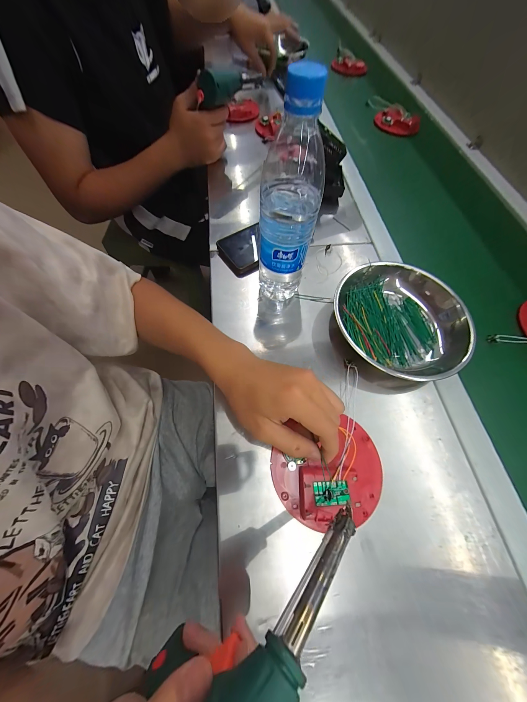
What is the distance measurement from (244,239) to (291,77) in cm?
23.2

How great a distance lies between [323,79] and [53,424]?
399mm

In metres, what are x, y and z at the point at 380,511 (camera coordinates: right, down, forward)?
(0.128, 0.176, 0.244)

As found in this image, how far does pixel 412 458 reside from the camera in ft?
0.87

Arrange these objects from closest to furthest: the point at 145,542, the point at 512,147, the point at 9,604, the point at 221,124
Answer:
the point at 9,604, the point at 145,542, the point at 221,124, the point at 512,147

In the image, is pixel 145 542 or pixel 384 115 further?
pixel 384 115

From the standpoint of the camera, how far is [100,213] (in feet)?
1.87

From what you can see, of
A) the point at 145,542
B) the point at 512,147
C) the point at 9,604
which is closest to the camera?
the point at 9,604

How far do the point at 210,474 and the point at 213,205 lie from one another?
63.9cm

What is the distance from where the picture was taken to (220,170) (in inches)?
19.88

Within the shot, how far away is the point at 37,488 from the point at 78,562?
12.4 cm

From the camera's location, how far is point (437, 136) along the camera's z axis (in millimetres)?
601

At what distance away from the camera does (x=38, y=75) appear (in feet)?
1.60

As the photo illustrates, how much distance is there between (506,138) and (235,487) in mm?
1086

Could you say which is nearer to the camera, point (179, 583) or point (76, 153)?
point (179, 583)

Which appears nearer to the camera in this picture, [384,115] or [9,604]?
[9,604]

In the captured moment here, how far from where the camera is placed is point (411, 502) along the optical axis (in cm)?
24.8

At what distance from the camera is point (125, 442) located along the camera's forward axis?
30.4cm

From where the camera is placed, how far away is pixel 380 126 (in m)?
0.62

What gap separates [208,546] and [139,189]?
0.79m

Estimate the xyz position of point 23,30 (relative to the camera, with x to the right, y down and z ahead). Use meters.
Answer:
(-0.447, -0.596, 0.414)

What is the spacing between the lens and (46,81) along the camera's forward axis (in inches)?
19.30

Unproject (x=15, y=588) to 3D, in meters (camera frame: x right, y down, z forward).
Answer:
(-0.220, 0.212, 0.198)
